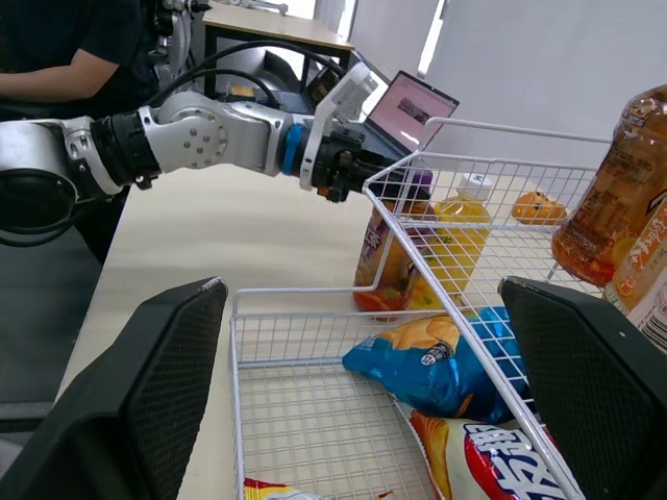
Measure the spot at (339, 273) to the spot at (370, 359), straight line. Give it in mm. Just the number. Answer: 165
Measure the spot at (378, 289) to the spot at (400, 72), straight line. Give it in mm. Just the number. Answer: 1063
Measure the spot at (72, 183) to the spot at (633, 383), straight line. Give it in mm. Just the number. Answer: 371
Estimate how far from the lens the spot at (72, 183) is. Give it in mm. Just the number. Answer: 321
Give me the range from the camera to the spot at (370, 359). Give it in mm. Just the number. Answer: 327
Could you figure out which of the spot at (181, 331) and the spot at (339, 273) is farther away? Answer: spot at (339, 273)
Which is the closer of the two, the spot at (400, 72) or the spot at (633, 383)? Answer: spot at (633, 383)
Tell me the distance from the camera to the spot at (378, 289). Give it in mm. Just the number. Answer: 395
